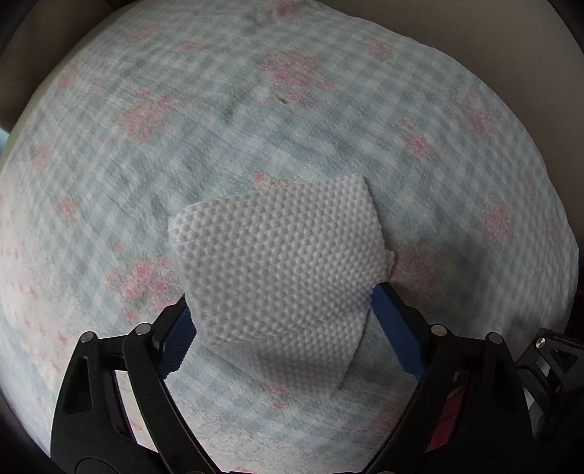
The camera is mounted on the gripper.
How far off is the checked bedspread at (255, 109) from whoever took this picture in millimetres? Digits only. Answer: 139
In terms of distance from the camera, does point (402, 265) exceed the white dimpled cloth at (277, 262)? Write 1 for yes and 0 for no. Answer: 1
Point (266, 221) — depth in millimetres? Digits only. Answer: 106
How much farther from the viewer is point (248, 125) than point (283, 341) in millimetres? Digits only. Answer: 34
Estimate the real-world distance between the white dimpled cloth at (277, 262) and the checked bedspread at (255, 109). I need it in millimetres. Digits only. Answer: 105
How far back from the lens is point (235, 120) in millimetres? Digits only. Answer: 137
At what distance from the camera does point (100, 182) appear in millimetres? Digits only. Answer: 126
